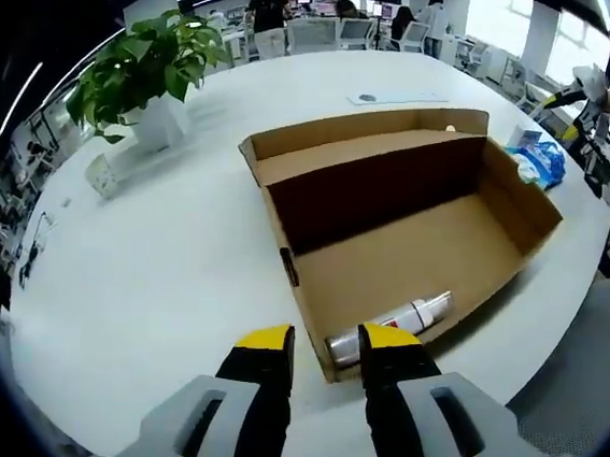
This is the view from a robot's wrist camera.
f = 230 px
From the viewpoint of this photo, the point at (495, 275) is 19.4 centimeters away.
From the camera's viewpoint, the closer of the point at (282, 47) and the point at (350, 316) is the point at (350, 316).
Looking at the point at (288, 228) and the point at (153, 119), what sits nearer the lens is the point at (288, 228).
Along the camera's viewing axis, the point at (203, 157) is 37.3 centimeters out.
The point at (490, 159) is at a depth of 21.6 centimeters.
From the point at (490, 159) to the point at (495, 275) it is 15.2 centimeters.
